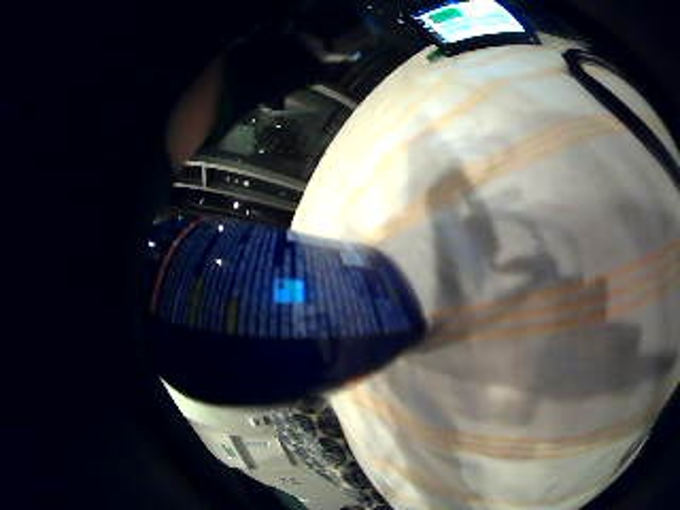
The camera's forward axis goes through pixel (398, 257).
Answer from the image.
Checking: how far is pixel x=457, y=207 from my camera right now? 8.7 cm or so.
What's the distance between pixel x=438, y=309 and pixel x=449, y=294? approx 1.0 cm
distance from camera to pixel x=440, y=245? Approximately 9.3 cm.
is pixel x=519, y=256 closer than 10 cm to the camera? yes
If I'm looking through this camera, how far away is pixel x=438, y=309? Its depth is about 8.6 cm.
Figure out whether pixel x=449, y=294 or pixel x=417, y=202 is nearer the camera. Pixel x=449, y=294.
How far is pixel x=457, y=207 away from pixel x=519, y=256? Estimated: 4.2 cm.
